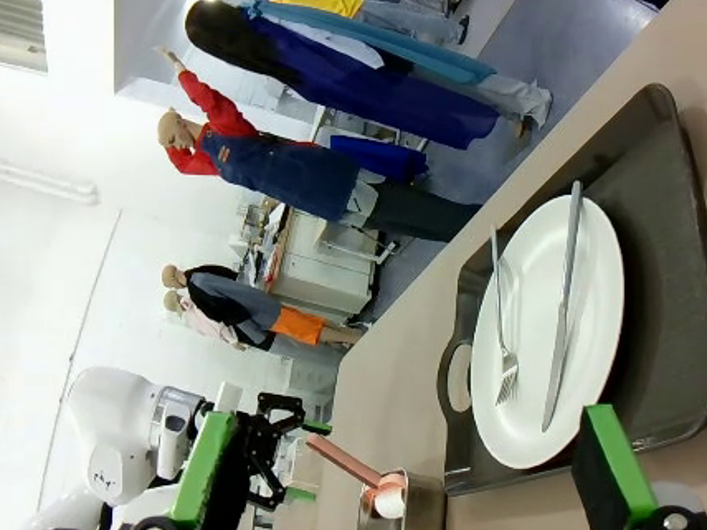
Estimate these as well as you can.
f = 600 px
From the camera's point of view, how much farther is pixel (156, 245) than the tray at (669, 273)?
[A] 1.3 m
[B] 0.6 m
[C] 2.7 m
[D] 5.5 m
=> D
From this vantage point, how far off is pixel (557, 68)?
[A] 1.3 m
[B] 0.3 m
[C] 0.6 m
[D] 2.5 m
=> D
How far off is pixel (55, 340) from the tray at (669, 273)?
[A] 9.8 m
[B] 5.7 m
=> B
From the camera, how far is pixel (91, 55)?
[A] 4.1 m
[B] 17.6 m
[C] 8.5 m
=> A
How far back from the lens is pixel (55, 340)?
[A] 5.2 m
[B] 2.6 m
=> A
